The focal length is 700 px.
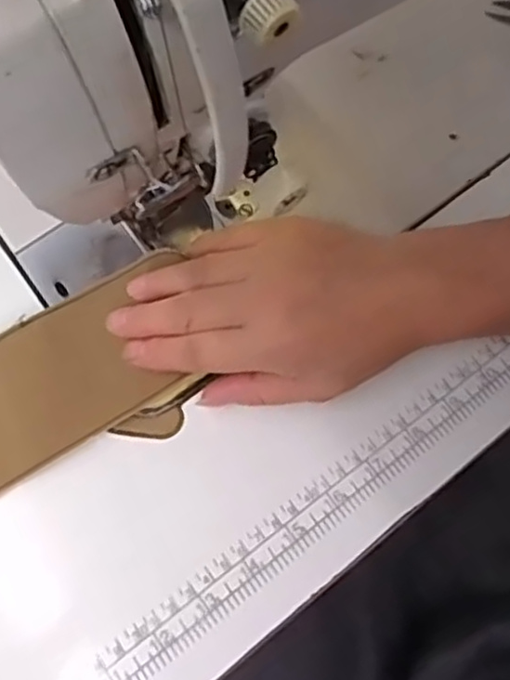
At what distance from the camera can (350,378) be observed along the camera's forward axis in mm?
335

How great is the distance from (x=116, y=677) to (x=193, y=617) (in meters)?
0.042

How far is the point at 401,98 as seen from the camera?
0.402 meters

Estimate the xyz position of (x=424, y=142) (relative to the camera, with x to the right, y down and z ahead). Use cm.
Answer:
(9.9, -11.6, 39.7)

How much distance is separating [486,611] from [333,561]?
19.2 centimetres

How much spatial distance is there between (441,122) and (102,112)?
0.855ft

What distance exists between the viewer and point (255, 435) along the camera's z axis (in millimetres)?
354

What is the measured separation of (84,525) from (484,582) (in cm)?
28.4

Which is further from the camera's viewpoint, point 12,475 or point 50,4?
point 12,475

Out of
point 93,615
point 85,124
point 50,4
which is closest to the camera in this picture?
point 50,4

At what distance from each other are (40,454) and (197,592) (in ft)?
0.333

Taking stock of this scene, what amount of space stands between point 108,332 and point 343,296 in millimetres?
124

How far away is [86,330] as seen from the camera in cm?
36.3

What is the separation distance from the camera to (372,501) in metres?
0.348

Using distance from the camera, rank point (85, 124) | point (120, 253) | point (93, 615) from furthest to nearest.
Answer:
point (120, 253) > point (93, 615) > point (85, 124)

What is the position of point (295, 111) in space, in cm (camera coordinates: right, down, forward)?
(2.4, -13.2, 39.2)

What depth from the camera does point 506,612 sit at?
0.475 metres

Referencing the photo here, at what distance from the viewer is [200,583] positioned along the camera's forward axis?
1.121ft

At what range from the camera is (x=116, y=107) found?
19.9 cm

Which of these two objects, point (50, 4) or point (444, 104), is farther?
point (444, 104)

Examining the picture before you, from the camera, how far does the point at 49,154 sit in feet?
0.666

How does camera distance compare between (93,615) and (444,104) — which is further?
(444,104)

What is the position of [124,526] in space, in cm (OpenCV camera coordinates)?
(-6.2, 8.8, 34.6)
